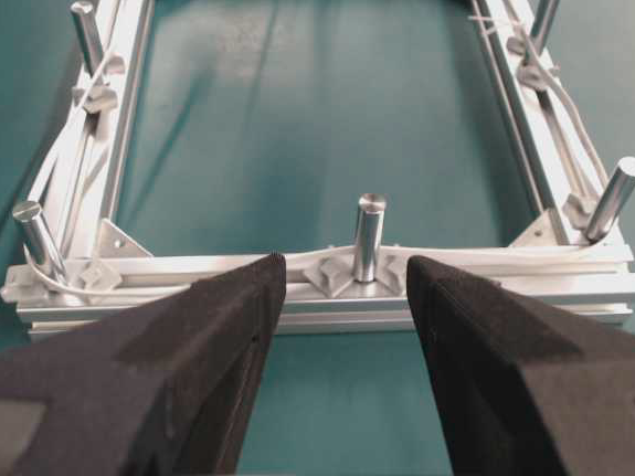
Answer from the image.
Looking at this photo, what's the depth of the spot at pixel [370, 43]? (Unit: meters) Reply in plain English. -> The distance between the camera and the spot at pixel [370, 43] comes out to 0.518 meters.
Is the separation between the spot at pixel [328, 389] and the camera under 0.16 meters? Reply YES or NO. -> NO.
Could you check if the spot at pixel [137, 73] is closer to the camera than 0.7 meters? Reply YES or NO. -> YES.
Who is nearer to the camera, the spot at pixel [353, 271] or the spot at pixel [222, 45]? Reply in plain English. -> Of the spot at pixel [353, 271] and the spot at pixel [222, 45], the shallower in depth is the spot at pixel [353, 271].
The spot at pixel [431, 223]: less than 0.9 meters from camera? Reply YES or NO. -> YES.
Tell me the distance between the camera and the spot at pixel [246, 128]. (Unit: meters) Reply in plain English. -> The camera is separated from the spot at pixel [246, 128] by 0.457 meters.
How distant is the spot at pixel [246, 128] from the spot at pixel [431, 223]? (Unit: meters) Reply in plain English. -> The direct distance between the spot at pixel [431, 223] and the spot at pixel [246, 128] works out to 0.137 meters.
